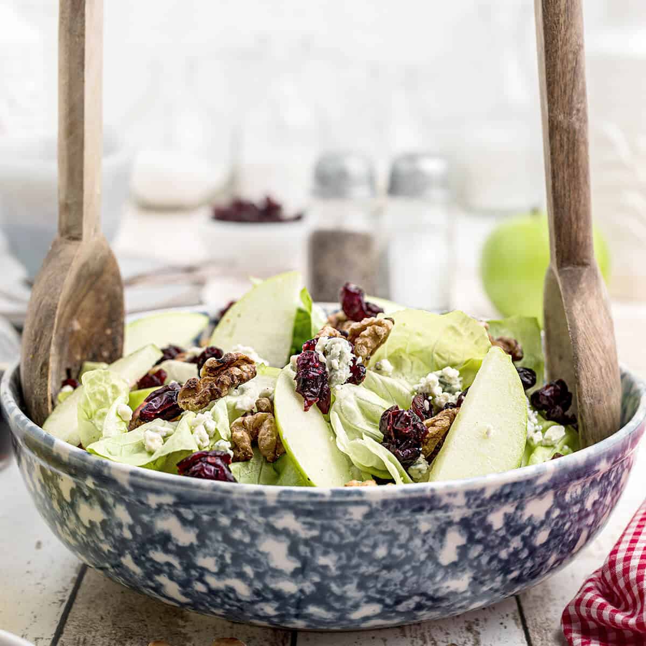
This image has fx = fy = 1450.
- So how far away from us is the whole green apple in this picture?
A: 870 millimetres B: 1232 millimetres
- A
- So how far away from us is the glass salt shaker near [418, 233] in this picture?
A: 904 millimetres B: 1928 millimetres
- A
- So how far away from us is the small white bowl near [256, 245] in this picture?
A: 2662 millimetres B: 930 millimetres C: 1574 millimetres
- B
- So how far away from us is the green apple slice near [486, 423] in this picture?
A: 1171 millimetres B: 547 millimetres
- B
